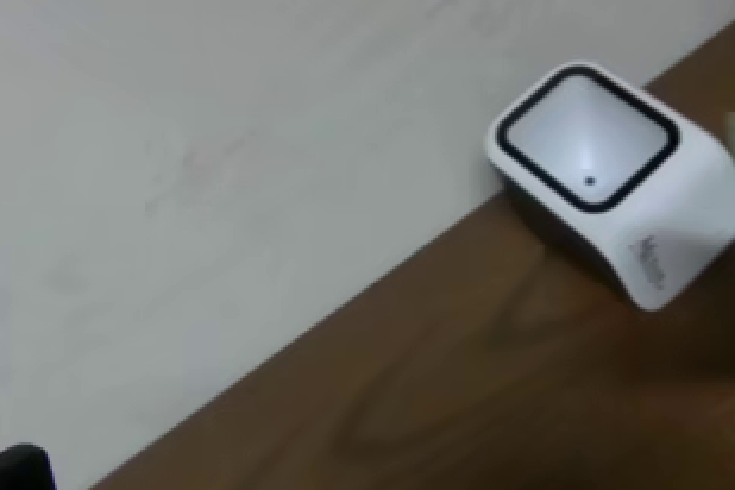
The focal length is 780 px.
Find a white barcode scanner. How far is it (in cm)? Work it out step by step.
Pixel: (626, 189)
Edges: (514, 103), (719, 253)
Apparent span = sqrt((719 - 514)^2 + (253 - 103)^2) = 254 px
Real span: about 13.9 cm
Distance from the camera = focal length * real span / apparent span = 780 * 13.9 / 254 = 42.7 cm
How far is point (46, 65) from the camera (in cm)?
38.3
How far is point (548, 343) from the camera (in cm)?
43.4
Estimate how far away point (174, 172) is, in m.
0.437
